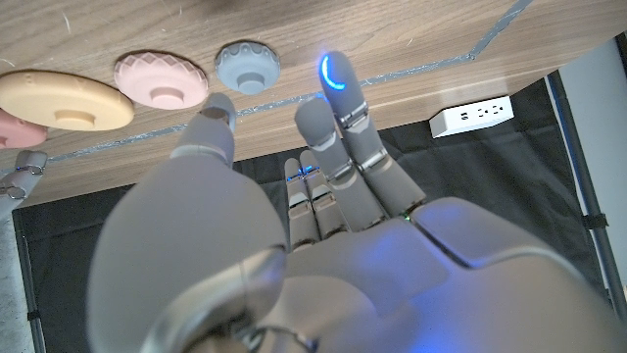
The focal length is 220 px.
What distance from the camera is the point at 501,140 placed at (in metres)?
0.514

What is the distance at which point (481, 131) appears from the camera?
1.714 feet

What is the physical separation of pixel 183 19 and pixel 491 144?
63.8cm

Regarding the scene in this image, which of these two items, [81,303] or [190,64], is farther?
[81,303]

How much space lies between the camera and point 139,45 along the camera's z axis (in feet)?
0.566

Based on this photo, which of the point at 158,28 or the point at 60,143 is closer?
the point at 158,28

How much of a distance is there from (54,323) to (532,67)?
1354 millimetres

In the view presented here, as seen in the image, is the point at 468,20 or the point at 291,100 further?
the point at 291,100

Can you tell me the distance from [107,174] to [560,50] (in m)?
0.838

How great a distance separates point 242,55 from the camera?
187 millimetres

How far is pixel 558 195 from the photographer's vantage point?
48.9 cm

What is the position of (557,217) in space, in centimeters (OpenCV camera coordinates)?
(56.0, 7.3, 48.8)

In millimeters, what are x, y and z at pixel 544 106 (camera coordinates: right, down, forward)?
(539, -159, 498)

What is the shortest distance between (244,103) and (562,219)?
70.5cm

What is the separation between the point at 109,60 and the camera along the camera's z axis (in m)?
0.181

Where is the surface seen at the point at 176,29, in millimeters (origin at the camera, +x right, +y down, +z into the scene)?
(-100, -106, 165)

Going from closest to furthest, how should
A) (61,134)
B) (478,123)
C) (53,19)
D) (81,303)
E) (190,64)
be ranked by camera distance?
(53,19)
(190,64)
(61,134)
(478,123)
(81,303)

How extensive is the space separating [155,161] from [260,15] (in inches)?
16.19

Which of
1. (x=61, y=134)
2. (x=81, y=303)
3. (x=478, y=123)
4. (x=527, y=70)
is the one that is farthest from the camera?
(x=81, y=303)

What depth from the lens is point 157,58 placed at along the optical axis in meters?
0.179

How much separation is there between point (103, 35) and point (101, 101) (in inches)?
2.94

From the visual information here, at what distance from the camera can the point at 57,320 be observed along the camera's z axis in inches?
27.37

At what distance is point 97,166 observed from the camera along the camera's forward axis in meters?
0.420
